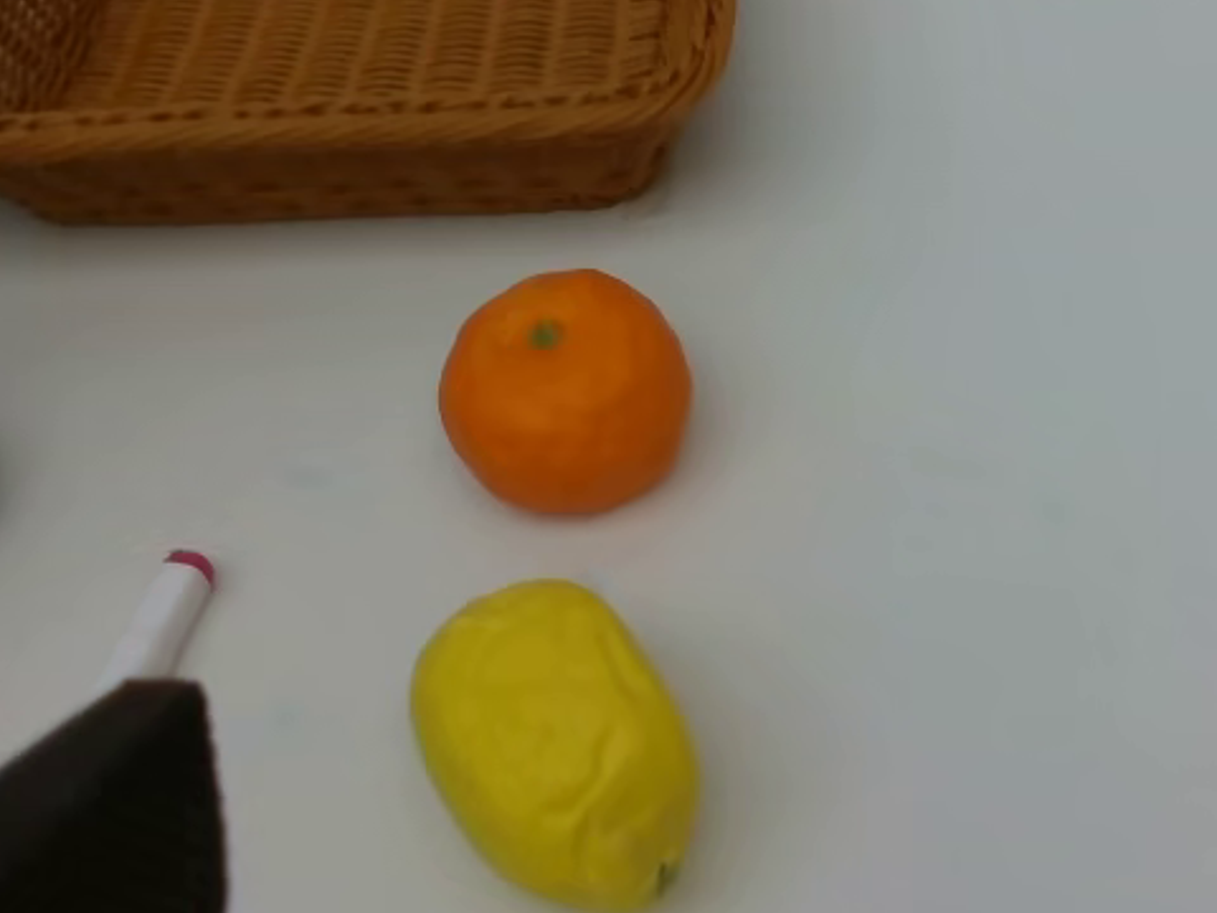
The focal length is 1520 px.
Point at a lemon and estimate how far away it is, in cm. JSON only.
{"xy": [556, 744], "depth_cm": 34.5}
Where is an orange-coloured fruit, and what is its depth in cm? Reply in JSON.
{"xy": [566, 386], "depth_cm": 41.6}
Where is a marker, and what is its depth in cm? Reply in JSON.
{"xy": [150, 647], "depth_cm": 42.3}
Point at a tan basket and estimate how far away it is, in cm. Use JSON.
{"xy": [363, 13], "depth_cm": 63.2}
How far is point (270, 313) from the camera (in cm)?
52.2
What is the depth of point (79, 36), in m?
0.624
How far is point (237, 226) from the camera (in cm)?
55.4
